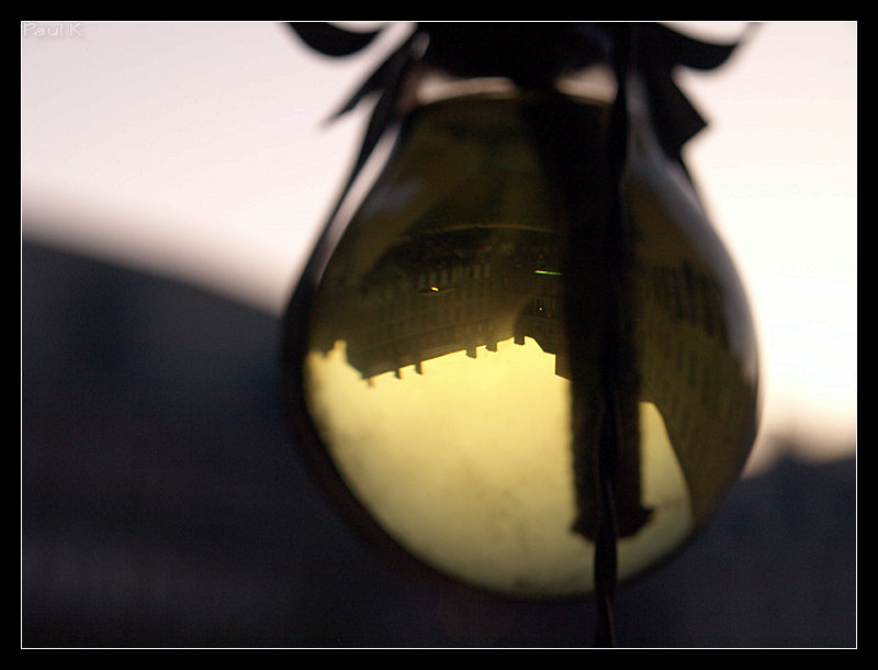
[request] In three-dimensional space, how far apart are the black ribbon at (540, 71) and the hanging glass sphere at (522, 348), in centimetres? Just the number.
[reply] 5.1
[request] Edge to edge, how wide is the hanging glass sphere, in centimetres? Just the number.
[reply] 7.7
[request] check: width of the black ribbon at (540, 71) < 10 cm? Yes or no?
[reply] yes
